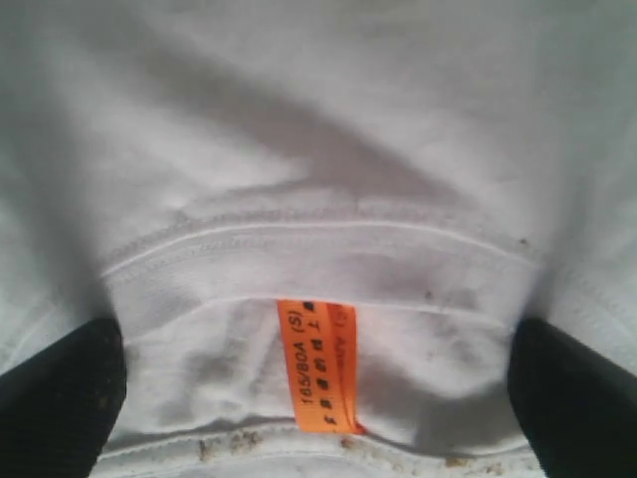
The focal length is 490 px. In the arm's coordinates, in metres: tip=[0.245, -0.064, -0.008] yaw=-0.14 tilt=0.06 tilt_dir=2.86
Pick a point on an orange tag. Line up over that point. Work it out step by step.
Orange tag: pixel (317, 329)
Going straight down, the gripper lands at: (323, 356)
Offset right in the picture ≈ -0.002 m
Offset up in the picture ≈ 0.012 m
Picture right, in the arm's axes = (cos(yaw), sin(yaw)) = (cos(-0.14), sin(-0.14)) = (0.990, -0.140)
Picture up, in the arm's axes = (-sin(yaw), cos(yaw)) = (0.140, 0.990)
Move = offset right * picture right + offset up * picture up = -0.002 * (0.990, -0.140) + 0.012 * (0.140, 0.990) = (0.000, 0.012) m
Target = tip + move = (0.245, -0.064) + (0.000, 0.012) = (0.245, -0.052) m
Length of the move = sqrt(0.000^2 + 0.012^2) = 0.012 m
Lined up already (within 0.02 m)? 0.012 < 0.02, so yes
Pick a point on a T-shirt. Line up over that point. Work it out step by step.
T-shirt: pixel (419, 163)
Going straight down, the gripper lands at: (323, 356)
Offset right in the picture ≈ 0.017 m
Offset up in the picture ≈ 0.050 m
Picture right, in the arm's axes = (cos(yaw), sin(yaw)) = (cos(-0.14), sin(-0.14)) = (0.990, -0.140)
Picture up, in the arm's axes = (-sin(yaw), cos(yaw)) = (0.140, 0.990)
Move = offset right * picture right + offset up * picture up = 0.017 * (0.990, -0.140) + 0.050 * (0.140, 0.990) = (0.024, 0.047) m
Target = tip + move = (0.245, -0.064) + (0.024, 0.047) = (0.269, -0.017) m
Length of the move = sqrt(0.024^2 + 0.047^2) = 0.053 m
Lined up already (within 0.02 m)? 0.053 >= 0.02, so no
